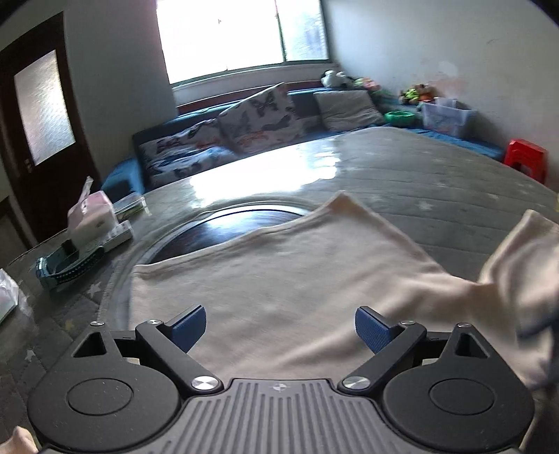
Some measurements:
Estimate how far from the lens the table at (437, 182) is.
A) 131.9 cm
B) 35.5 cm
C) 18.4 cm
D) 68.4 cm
B

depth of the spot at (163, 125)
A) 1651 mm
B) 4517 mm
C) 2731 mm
A

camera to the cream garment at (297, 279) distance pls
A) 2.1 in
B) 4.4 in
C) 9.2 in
C

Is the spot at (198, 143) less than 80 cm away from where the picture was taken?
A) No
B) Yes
A

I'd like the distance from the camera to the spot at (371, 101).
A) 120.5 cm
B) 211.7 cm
B

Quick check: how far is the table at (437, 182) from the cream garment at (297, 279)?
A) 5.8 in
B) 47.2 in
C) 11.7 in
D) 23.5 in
C

